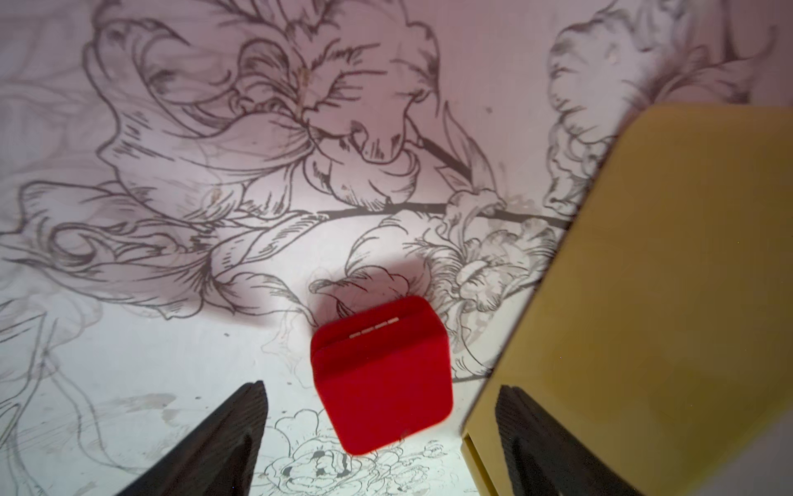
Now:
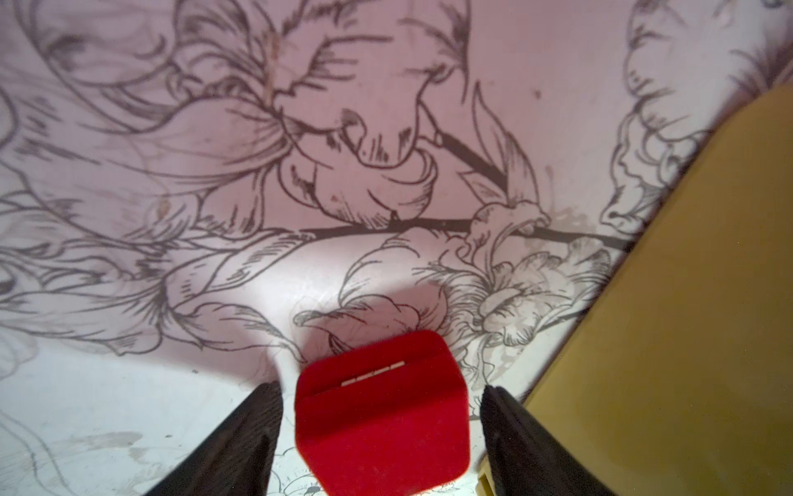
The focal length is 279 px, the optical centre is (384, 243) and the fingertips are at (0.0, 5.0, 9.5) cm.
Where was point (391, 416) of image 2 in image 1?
[389, 357]
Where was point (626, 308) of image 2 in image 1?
[570, 277]
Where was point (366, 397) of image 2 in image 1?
[369, 343]
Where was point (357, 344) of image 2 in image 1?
[359, 309]
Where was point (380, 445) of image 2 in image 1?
[381, 384]
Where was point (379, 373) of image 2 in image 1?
[379, 327]
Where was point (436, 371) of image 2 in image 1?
[424, 321]
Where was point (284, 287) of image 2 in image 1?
[303, 258]
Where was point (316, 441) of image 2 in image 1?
[329, 380]
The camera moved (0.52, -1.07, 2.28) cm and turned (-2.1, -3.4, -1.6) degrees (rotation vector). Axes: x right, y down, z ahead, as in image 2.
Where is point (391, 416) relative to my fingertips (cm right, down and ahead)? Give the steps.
Match in image 1: (389, 357)
Lens distortion: small
Without the rotation = (389, 357) rotated by (2.1, 3.4, 1.6) degrees = (402, 346)
Disparity in y = 346 - 416 = -70 px
Pixels from centre = 346 - 243 = 103 px
Depth = (focal length * move down - pixels from centre * move ahead) / disparity = (279 * (-1.07) - 103 * 2.28) / (-70) = (-298.53 - 234.84) / (-70) = -533.37 / (-70) = 7.6 cm
Right of the camera ≈ 0.2 cm
Down from the camera ≈ 4.4 cm
From the fingertips = (right, down, depth) - fingertips = (0.2, 4.4, 7.6) - (0.0, 5.0, 9.5) = (0.2, -0.6, -1.9) cm
Would the fingertips close on that exact spot? maybe
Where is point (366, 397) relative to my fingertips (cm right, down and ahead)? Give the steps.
Match in image 1: (369, 343)
Lens distortion: small
Without the rotation = (369, 343) rotated by (2.1, 3.4, 1.6) degrees = (383, 331)
Disparity in y = 331 - 397 = -66 px
Pixels from centre = 331 - 243 = 88 px
Depth = (focal length * move down - pixels from centre * move ahead) / disparity = (279 * (-1.07) - 88 * 2.28) / (-66) = (-298.53 - 200.64) / (-66) = -499.17 / (-66) = 7.6 cm
Right of the camera ≈ -0.5 cm
Down from the camera ≈ 3.9 cm
From the fingertips = (right, down, depth) - fingertips = (-0.5, 3.9, 7.6) - (0.0, 5.0, 9.5) = (-0.5, -1.1, -1.9) cm
Would the fingertips close on that exact spot? no
